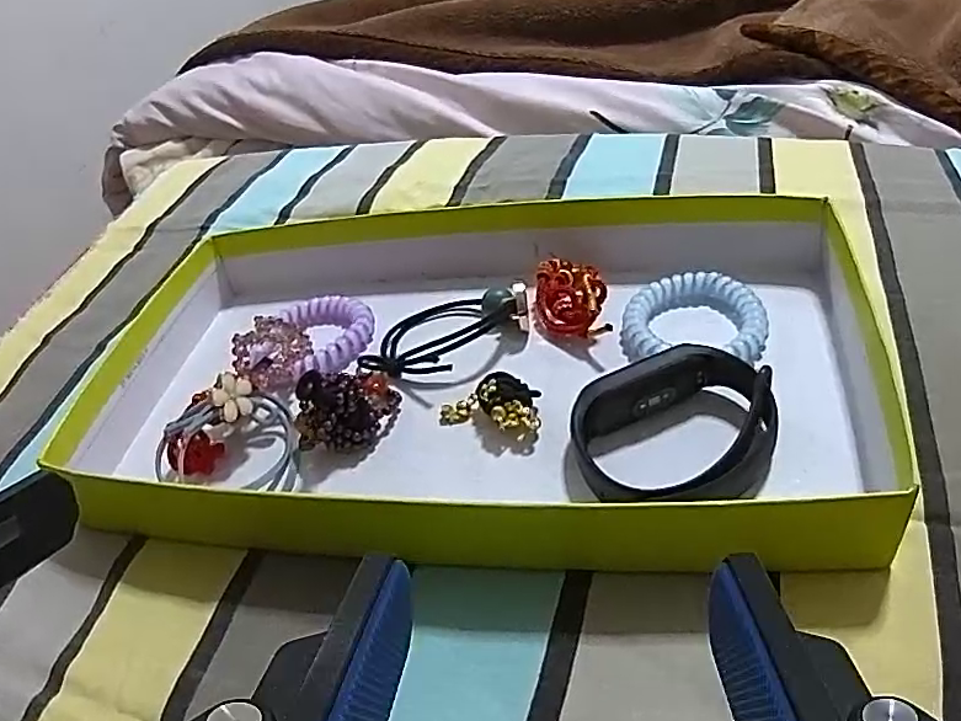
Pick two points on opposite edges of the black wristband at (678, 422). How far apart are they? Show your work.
Real size ≈ 6.2 cm
Opposite edges: (571, 424), (776, 421)
Size in the image = √((776 − 571)² + (424 − 421)²) = 205 px
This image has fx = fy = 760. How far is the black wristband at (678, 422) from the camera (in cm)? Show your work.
Depth = focal length × real size ÷ size in the image = 760 × 6.2 ÷ 205 = 23.0 cm
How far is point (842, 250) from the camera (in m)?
0.260
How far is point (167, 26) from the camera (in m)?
1.276
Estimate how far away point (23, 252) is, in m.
1.127
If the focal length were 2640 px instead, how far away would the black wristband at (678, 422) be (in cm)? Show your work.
Depth = focal length × real size ÷ size in the image = 2640 × 6.2 ÷ 205 = 79.8 cm
